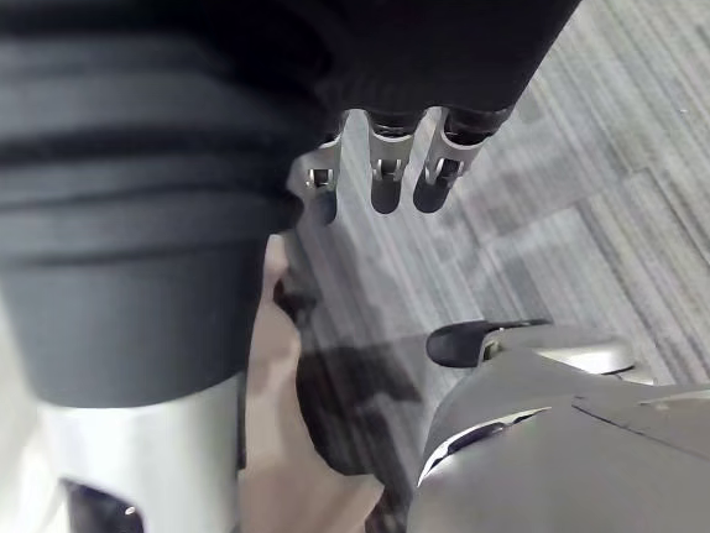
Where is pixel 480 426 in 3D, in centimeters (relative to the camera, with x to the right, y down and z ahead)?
(5.6, 7.1, 16.4)

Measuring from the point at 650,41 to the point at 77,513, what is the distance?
80.3cm

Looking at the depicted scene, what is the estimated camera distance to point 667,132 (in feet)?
1.79

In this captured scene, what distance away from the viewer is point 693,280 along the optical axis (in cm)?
50.0

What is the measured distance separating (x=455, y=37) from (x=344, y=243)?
56.6cm

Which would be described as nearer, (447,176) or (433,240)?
(447,176)

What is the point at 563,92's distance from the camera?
590mm

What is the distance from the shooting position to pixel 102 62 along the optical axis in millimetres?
42

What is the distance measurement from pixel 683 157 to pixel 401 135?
593mm

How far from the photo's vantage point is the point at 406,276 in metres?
0.59

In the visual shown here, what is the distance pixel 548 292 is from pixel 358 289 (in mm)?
279

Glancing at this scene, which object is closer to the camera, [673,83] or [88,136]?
[88,136]

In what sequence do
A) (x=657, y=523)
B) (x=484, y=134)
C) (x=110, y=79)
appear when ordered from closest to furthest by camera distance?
(x=110, y=79) < (x=657, y=523) < (x=484, y=134)

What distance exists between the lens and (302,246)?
2.145ft

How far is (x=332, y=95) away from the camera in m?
0.06

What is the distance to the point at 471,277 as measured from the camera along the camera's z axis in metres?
0.57

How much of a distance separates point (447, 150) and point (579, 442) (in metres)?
0.12

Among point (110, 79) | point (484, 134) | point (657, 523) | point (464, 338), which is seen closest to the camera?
point (110, 79)

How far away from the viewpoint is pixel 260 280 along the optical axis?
66mm

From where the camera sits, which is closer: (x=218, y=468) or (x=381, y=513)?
(x=218, y=468)

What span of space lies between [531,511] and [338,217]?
1.888 feet

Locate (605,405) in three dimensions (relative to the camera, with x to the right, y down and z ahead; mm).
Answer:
(99, 55, 148)

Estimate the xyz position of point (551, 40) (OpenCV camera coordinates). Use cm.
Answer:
(4.2, -4.9, 8.4)
